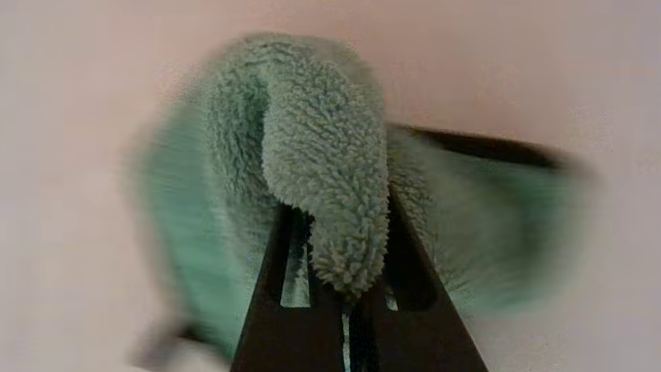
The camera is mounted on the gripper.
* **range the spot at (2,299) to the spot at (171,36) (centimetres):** 16.1
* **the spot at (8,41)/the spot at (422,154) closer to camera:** spot at (422,154)
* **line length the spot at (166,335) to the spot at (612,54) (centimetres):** 21.8
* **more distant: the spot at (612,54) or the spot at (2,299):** spot at (2,299)
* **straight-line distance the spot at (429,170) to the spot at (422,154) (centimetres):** 1.3
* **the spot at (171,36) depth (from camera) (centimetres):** 23.3
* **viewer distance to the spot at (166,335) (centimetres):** 20.2
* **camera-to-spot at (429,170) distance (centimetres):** 17.1
